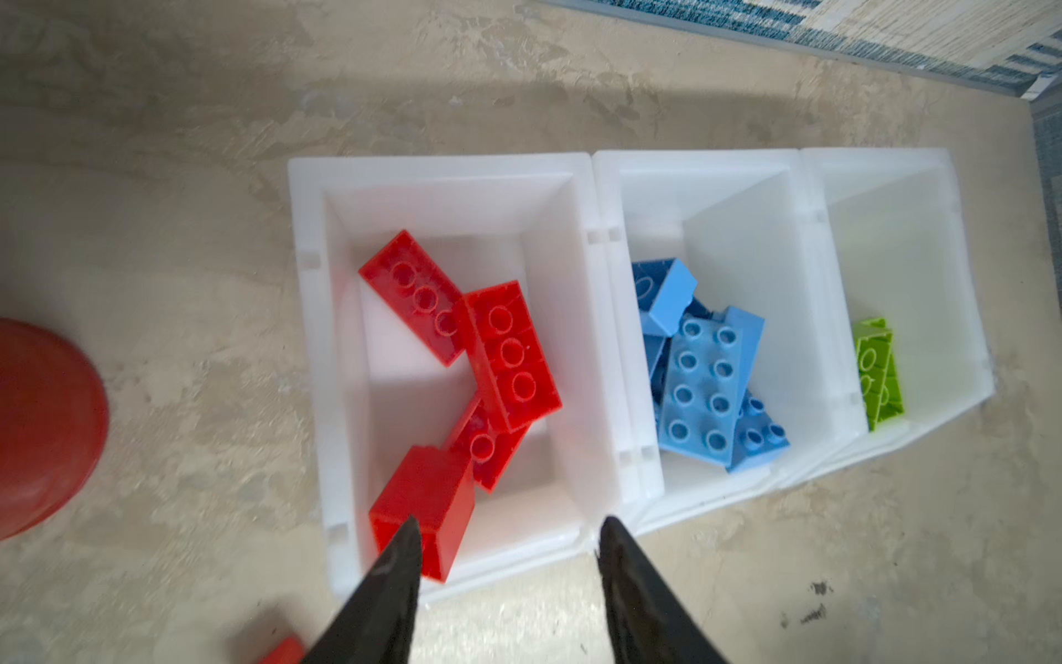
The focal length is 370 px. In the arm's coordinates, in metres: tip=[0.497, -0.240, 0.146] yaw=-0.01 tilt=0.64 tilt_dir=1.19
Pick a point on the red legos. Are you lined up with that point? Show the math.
Red legos: at (505, 350)
Spot straight below the gripper: (460, 460)
Gap right in the image ~ 0.021 m
Gap up in the image ~ 0.048 m
Image right, in the arm's axes = (cos(yaw), sin(yaw)) = (cos(-0.01), sin(-0.01)) = (1.000, -0.010)
Image up, in the arm's axes = (-sin(yaw), cos(yaw)) = (0.010, 1.000)
Move = gap right * image right + gap up * image up = 0.021 * (1.000, -0.010) + 0.048 * (0.010, 1.000) = (0.021, 0.048) m
Target = tip + move = (0.497, -0.240) + (0.021, 0.048) = (0.518, -0.192) m
Distance to move = sqrt(0.021**2 + 0.048**2) = 0.052 m
Lined up (within 0.02 m)? 0.052 >= 0.02, so no
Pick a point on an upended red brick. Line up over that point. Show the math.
Upended red brick: at (425, 505)
Spot straight below the gripper: (460, 460)
Gap right in the image ~ -0.016 m
Gap up in the image ~ -0.013 m
Image right, in the arm's axes = (cos(yaw), sin(yaw)) = (cos(-0.01), sin(-0.01)) = (1.000, -0.010)
Image up, in the arm's axes = (-sin(yaw), cos(yaw)) = (0.010, 1.000)
Move = gap right * image right + gap up * image up = -0.016 * (1.000, -0.010) + (-0.013) * (0.010, 1.000) = (-0.016, -0.013) m
Target = tip + move = (0.497, -0.240) + (-0.016, -0.013) = (0.481, -0.253) m
Distance to move = sqrt((-0.016)**2 + (-0.013)**2) = 0.021 m
Already lined up (within 0.02 m)? 0.021 >= 0.02, so no
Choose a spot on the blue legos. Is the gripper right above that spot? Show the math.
Blue legos: at (701, 379)
Spot straight below the gripper: (460, 460)
Gap right in the image ~ 0.113 m
Gap up in the image ~ 0.034 m
Image right, in the arm's axes = (cos(yaw), sin(yaw)) = (cos(-0.01), sin(-0.01)) = (1.000, -0.010)
Image up, in the arm's axes = (-sin(yaw), cos(yaw)) = (0.010, 1.000)
Move = gap right * image right + gap up * image up = 0.113 * (1.000, -0.010) + 0.034 * (0.010, 1.000) = (0.113, 0.033) m
Target = tip + move = (0.497, -0.240) + (0.113, 0.033) = (0.610, -0.207) m
Distance to move = sqrt(0.113**2 + 0.033**2) = 0.118 m
Lined up (within 0.02 m)? 0.118 >= 0.02, so no
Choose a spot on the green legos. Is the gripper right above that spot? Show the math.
Green legos: at (875, 368)
Spot straight below the gripper: (460, 460)
Gap right in the image ~ 0.257 m
Gap up in the image ~ 0.039 m
Image right, in the arm's axes = (cos(yaw), sin(yaw)) = (cos(-0.01), sin(-0.01)) = (1.000, -0.010)
Image up, in the arm's axes = (-sin(yaw), cos(yaw)) = (0.010, 1.000)
Move = gap right * image right + gap up * image up = 0.257 * (1.000, -0.010) + 0.039 * (0.010, 1.000) = (0.257, 0.036) m
Target = tip + move = (0.497, -0.240) + (0.257, 0.036) = (0.754, -0.204) m
Distance to move = sqrt(0.257**2 + 0.036**2) = 0.260 m
Lined up (within 0.02 m)? 0.260 >= 0.02, so no
